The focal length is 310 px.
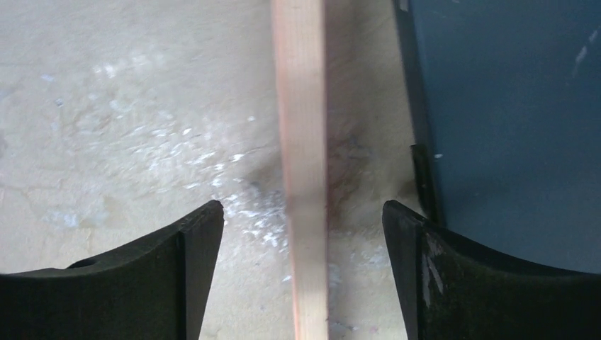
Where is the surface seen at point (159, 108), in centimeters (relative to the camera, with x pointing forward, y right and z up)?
(15.9, -7.6, 3.5)

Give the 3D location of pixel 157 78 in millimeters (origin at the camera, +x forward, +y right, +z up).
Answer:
(155, -75, 49)

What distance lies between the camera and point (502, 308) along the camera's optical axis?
0.06 m

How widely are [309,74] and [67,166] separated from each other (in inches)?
5.94

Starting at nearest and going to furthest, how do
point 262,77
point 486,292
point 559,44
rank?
point 486,292 < point 559,44 < point 262,77

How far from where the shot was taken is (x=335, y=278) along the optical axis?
179 millimetres

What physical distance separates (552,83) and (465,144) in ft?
0.10

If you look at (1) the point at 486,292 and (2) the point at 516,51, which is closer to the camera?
(1) the point at 486,292

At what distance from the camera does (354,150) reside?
156mm

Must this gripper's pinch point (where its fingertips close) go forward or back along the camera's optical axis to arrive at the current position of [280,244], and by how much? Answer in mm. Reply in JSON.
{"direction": "forward", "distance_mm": 26}

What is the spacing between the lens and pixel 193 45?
5.84 inches

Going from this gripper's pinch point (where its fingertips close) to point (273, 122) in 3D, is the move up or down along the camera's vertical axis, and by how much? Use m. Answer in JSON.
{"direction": "up", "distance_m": 0.042}

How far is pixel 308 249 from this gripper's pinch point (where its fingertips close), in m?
0.03

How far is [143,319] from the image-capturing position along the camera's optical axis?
7.8 cm

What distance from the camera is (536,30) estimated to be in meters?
0.10

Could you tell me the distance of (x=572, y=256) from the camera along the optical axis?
117 millimetres

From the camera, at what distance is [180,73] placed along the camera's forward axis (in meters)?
0.15

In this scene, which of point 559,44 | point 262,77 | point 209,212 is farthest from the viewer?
point 262,77

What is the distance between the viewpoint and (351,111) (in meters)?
0.15

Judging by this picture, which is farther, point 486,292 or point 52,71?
point 52,71

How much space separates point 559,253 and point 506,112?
0.06 metres

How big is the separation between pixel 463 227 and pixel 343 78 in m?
0.08

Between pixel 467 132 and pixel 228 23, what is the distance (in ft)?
0.38

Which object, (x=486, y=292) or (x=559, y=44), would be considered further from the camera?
(x=559, y=44)

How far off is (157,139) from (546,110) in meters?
0.17

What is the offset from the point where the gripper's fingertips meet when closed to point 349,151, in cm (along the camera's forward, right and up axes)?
(0.6, 2.4, 2.7)

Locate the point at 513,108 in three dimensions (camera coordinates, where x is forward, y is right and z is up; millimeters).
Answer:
(103, 70, 23)
